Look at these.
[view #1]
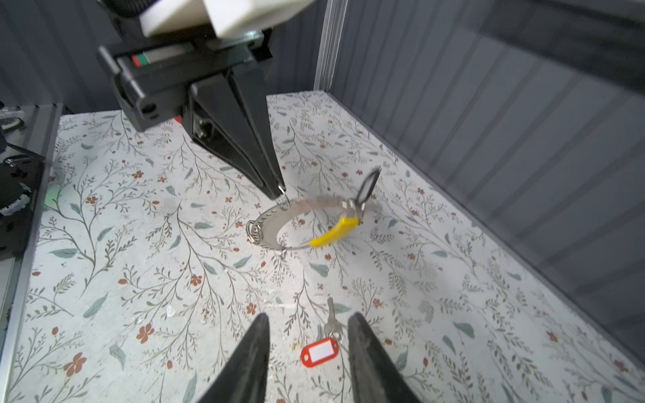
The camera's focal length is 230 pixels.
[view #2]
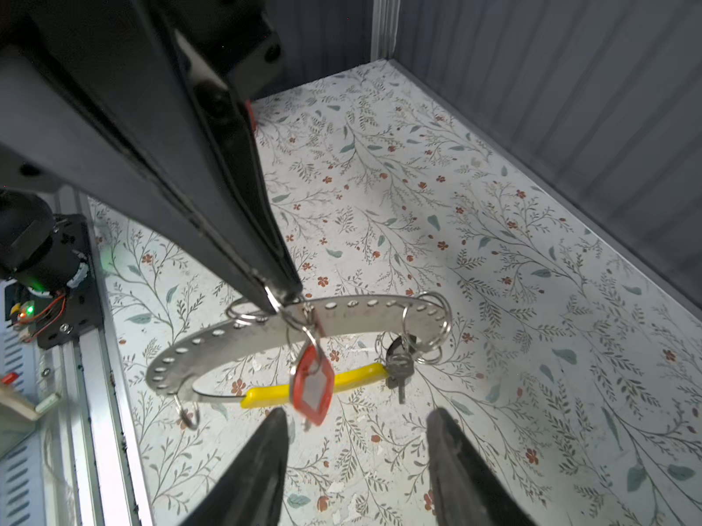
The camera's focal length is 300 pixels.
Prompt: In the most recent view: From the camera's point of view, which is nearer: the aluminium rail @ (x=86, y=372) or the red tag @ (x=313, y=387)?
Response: Weighing the aluminium rail @ (x=86, y=372) against the red tag @ (x=313, y=387) for camera distance, the nearer is the red tag.

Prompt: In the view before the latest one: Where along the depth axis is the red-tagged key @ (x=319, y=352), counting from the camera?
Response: The red-tagged key @ (x=319, y=352) appears at a camera distance of 282 mm.

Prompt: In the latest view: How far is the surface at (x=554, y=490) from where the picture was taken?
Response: The scene depth at the surface at (x=554, y=490) is 321 mm.

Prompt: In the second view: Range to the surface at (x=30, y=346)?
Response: The distance between the lens and the surface at (x=30, y=346) is 397 mm.

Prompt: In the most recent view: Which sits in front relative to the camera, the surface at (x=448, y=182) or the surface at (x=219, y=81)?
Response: From the camera's viewpoint, the closer of the surface at (x=448, y=182) and the surface at (x=219, y=81) is the surface at (x=219, y=81).

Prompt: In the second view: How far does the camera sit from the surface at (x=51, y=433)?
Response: The depth of the surface at (x=51, y=433) is 348 mm.

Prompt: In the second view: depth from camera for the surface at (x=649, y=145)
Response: In camera coordinates, the surface at (x=649, y=145) has a depth of 413 mm.

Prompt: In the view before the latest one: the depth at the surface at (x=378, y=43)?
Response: The distance between the lens and the surface at (x=378, y=43) is 625 mm.

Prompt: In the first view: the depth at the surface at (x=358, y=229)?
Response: The distance between the lens and the surface at (x=358, y=229) is 423 mm.

